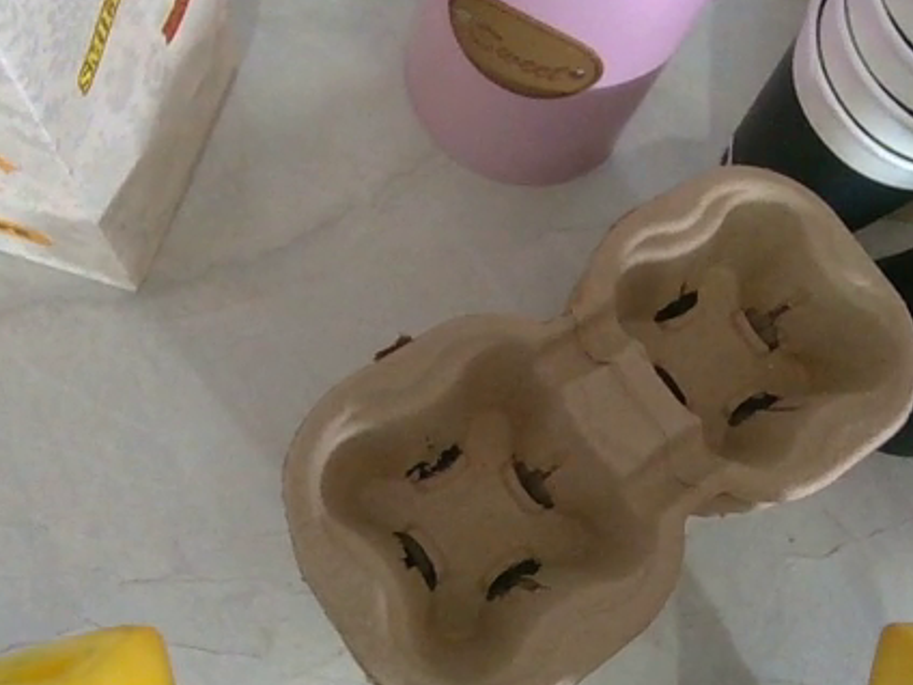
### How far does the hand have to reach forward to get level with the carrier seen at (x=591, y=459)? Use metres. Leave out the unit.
0.155

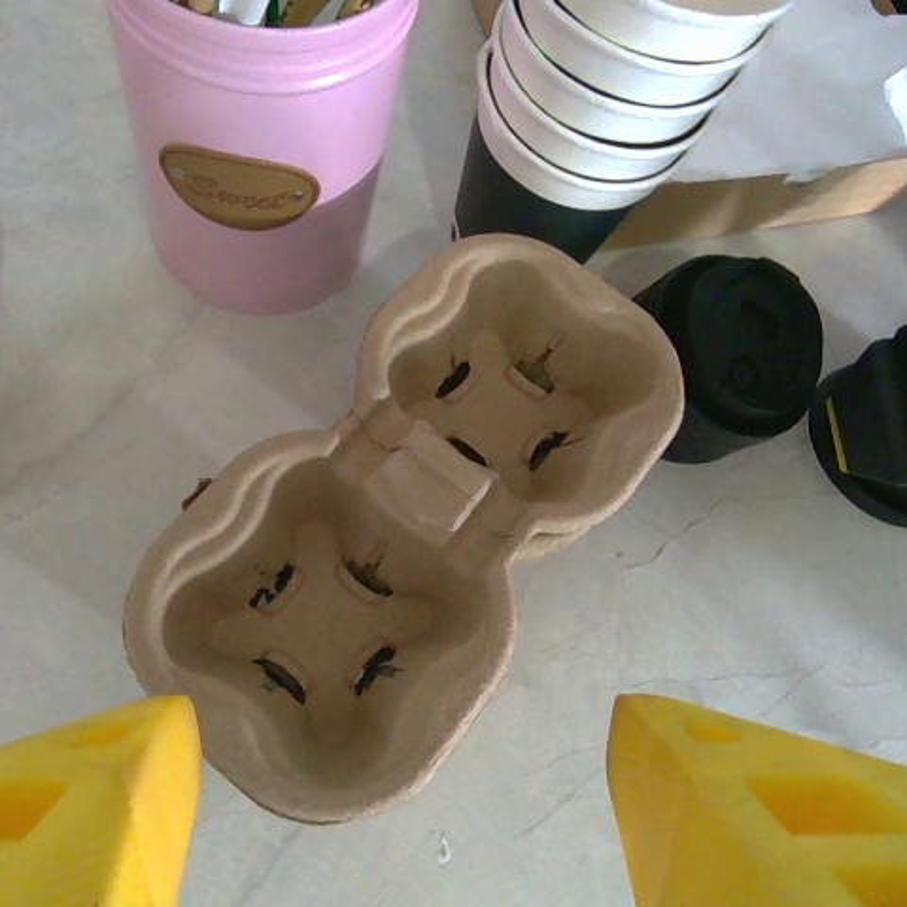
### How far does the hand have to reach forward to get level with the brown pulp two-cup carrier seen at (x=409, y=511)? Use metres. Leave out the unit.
0.142

